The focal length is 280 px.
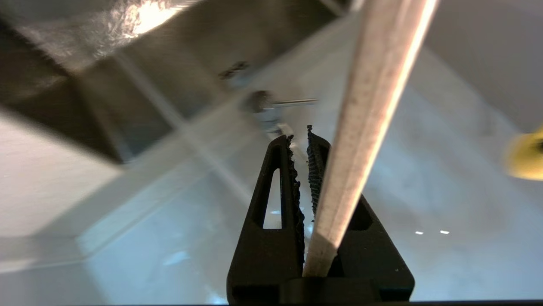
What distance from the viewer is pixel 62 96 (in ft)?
1.341

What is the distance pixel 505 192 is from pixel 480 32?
0.325 meters

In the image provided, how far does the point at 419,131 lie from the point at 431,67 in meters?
0.154

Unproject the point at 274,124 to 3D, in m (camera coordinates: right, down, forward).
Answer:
(0.005, -0.057, 0.558)

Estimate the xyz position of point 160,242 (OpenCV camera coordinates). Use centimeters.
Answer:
(-20.8, 16.7, 51.5)

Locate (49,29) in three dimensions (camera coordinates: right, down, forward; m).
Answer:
(-0.325, -0.180, 0.405)

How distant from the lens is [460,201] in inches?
20.14

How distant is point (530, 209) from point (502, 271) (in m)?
0.131

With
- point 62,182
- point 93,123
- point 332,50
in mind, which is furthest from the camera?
point 332,50

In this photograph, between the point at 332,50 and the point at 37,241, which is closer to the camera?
the point at 37,241

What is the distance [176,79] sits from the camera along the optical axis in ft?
1.646

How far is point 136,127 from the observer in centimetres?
48.2

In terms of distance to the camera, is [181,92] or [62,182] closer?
[62,182]

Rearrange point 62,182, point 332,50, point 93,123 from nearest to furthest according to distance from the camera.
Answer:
1. point 62,182
2. point 93,123
3. point 332,50

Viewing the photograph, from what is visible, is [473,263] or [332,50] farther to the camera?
[332,50]

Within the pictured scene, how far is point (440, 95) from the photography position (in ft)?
1.876

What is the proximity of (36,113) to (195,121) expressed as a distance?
8.84 inches

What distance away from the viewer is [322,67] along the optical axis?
2.012ft

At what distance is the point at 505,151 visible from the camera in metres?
0.534

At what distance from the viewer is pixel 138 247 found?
20.25 inches

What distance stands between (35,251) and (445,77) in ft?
2.626

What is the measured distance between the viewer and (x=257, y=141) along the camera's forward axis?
55.6 centimetres

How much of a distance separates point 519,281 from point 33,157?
759 mm
